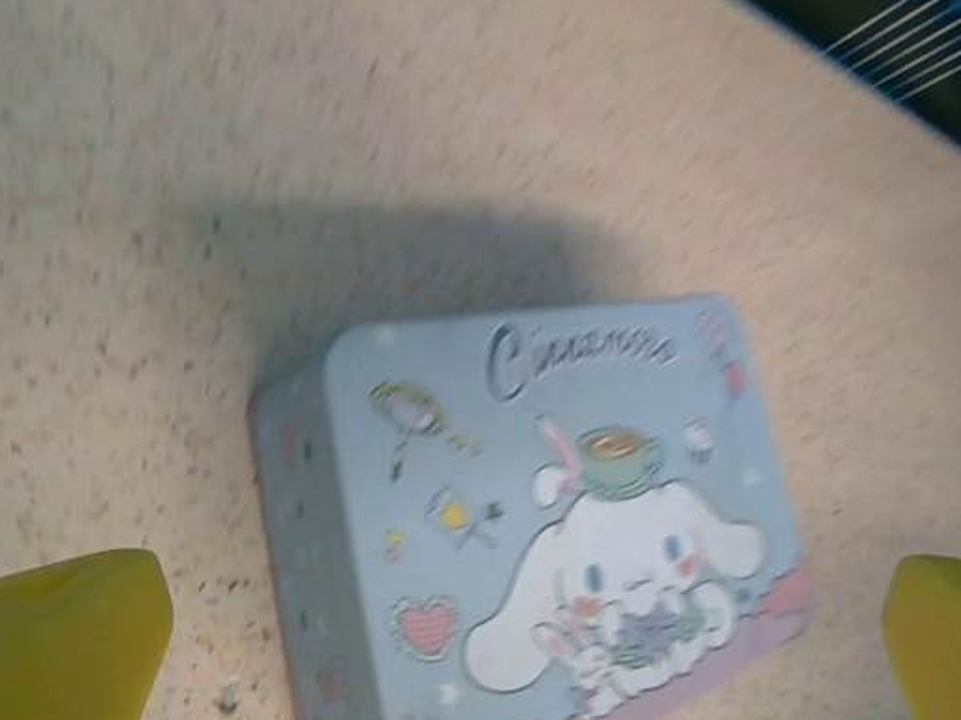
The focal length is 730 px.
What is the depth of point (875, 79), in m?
0.625
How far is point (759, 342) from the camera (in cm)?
42.0
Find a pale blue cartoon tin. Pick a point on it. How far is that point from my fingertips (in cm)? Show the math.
Where the fingertips would meet: at (524, 591), depth ≈ 9.3 cm
Pale blue cartoon tin: at (533, 535), depth ≈ 20.7 cm
Ahead = object depth - fingertip depth = 20.7 - 9.3 = 11.4 cm
Right of the fingertips ≈ 0.4 cm
Down from the fingertips ≈ 2.6 cm
Distance = √(ahead² + right² + down²) = √(11.4² + 0.4² + 2.6²) = 11.7 cm
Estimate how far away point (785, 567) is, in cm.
26.5
